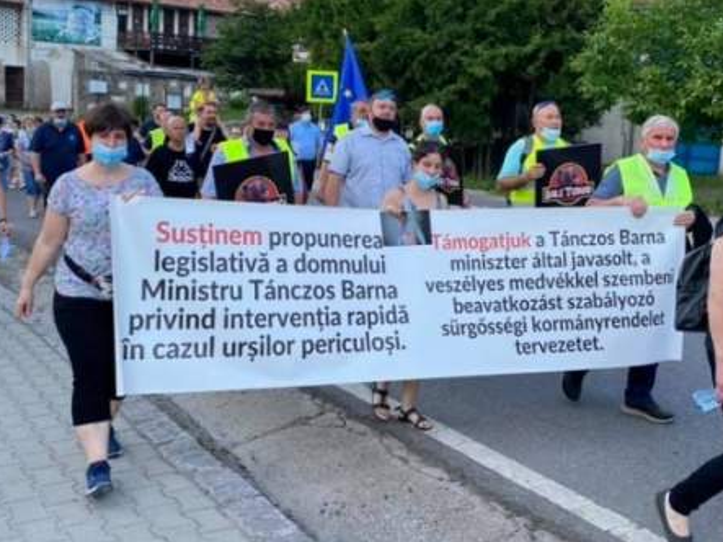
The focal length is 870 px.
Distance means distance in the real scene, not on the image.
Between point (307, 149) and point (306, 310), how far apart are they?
868cm

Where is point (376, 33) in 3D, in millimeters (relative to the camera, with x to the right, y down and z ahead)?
(432, -6981, 25137)

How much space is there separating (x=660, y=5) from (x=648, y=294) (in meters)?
15.3

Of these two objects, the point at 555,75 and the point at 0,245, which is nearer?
the point at 0,245

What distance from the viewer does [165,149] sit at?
733cm

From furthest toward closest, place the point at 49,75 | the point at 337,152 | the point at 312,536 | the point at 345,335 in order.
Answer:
the point at 49,75
the point at 337,152
the point at 345,335
the point at 312,536

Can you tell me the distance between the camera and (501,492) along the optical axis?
161 inches

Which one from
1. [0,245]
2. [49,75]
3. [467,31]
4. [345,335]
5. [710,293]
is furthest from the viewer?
[49,75]

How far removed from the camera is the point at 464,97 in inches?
953

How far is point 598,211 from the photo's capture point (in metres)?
4.85

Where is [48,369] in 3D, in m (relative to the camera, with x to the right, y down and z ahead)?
(-2.14, 0.67, 6.01)

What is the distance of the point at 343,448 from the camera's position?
465 centimetres

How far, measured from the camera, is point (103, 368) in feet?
13.5

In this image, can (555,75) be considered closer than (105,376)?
No

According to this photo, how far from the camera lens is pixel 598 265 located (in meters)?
4.87

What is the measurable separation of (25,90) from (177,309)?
1928 inches

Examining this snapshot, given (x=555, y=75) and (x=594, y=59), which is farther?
(x=555, y=75)

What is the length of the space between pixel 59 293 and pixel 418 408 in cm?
225

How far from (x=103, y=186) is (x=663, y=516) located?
9.40 feet

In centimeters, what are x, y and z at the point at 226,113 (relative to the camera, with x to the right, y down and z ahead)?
(-616, -717, 3918)

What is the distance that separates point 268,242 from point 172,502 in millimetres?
1310

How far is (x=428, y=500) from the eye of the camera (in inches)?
159

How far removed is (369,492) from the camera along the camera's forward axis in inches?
163
